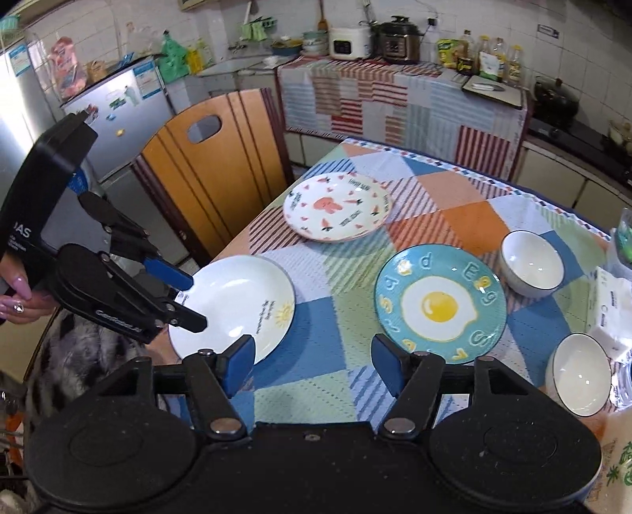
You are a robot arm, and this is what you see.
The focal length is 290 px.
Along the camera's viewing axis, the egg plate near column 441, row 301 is 0.40 m out.
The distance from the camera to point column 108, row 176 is 1.04 m.
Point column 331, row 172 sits 0.65 m from the camera.
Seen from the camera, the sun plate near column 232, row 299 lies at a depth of 0.46 m.
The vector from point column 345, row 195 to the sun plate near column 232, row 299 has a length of 0.30 m.
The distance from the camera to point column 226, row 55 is 1.92 m.
